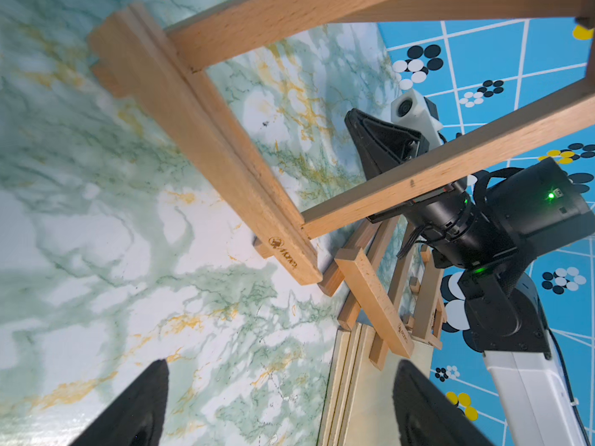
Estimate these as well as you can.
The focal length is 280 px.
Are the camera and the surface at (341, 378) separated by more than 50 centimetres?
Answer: no
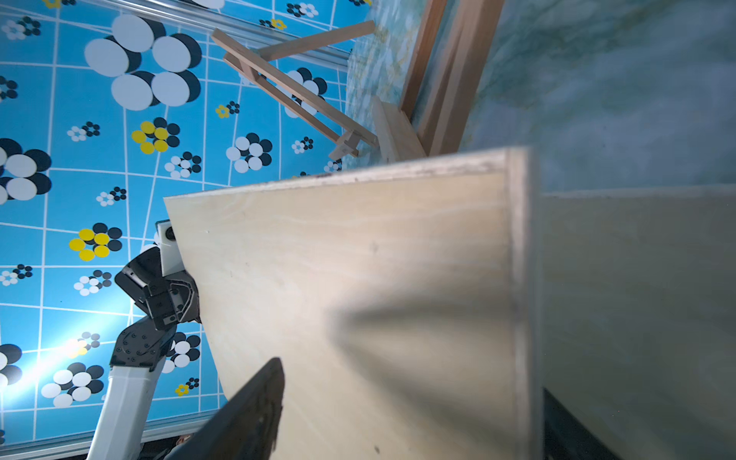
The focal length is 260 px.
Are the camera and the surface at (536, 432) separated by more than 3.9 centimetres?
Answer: yes
